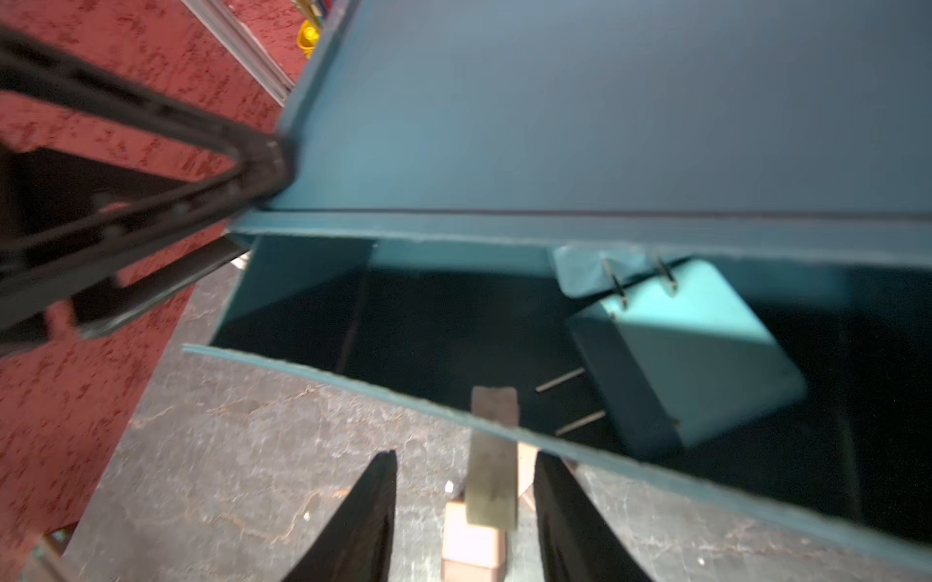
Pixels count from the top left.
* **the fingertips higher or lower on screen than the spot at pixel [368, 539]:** higher
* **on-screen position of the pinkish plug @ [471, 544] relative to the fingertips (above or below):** below
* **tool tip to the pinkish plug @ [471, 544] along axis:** 6.3 cm
